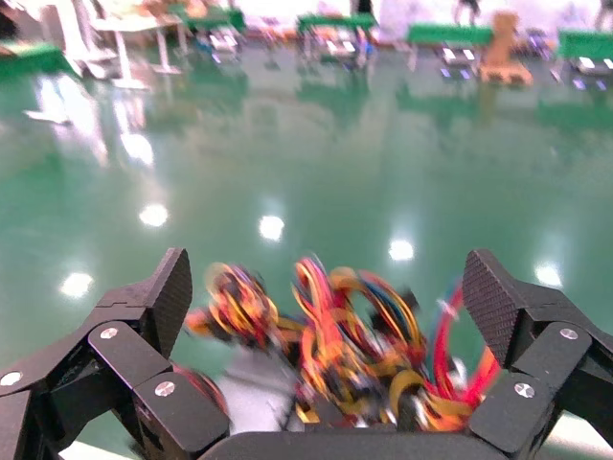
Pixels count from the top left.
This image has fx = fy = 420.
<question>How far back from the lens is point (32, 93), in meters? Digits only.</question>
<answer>4.044</answer>
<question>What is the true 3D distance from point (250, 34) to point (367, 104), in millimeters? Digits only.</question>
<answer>3199</answer>
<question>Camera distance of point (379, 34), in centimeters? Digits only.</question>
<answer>576.4</answer>
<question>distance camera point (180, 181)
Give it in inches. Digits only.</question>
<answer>107.7</answer>
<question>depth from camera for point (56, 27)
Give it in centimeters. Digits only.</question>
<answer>472.8</answer>
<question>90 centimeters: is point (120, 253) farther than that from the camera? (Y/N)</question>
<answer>Y</answer>
